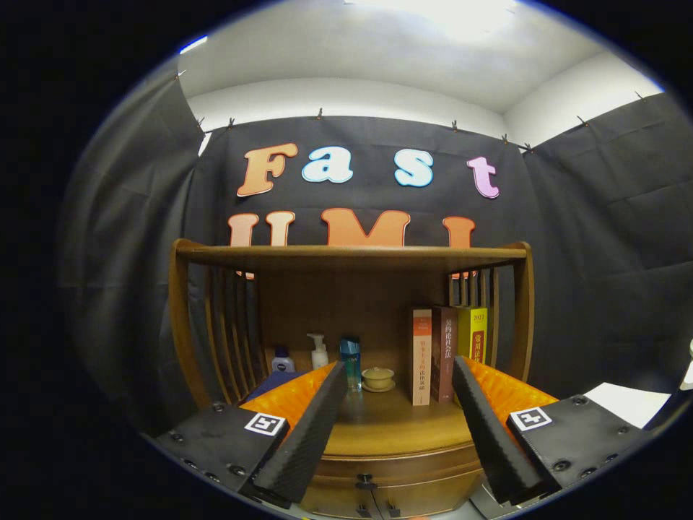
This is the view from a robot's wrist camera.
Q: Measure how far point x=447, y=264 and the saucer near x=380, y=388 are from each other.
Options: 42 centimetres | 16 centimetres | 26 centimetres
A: 42 centimetres
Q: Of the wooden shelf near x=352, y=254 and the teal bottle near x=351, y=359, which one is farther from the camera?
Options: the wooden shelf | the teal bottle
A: the teal bottle
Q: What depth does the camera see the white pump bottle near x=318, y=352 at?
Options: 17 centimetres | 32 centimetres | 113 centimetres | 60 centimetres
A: 60 centimetres
